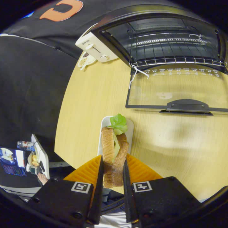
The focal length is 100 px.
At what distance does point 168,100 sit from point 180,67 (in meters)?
0.122

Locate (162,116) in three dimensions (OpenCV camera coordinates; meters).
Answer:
(0.112, 0.005, 0.224)

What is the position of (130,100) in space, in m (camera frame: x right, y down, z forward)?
(0.047, -0.043, 0.284)

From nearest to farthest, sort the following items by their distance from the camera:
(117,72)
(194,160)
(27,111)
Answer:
(194,160) < (117,72) < (27,111)

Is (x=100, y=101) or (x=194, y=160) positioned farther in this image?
(x=100, y=101)

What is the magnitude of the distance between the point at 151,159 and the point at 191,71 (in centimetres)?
28.2

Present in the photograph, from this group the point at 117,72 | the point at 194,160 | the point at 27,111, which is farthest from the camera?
the point at 27,111

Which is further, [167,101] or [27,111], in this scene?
[27,111]

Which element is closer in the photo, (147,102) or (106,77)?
(147,102)

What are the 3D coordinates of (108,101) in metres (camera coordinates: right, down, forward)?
(-0.018, -0.046, 0.329)

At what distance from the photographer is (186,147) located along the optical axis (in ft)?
0.563

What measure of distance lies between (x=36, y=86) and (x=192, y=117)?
99.9 centimetres

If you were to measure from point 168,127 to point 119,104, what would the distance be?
15.5cm

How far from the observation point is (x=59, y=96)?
0.857 m

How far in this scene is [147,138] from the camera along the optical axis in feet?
0.751

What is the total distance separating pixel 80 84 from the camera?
0.456m

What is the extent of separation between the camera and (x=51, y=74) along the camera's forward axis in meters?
0.719

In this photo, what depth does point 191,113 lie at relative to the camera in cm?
17.6

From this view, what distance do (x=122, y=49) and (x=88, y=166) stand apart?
10.81 inches

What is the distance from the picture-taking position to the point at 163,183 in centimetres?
5.7

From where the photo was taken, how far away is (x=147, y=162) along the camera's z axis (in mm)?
209

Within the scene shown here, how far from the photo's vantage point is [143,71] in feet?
0.914

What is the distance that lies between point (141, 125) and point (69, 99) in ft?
1.275
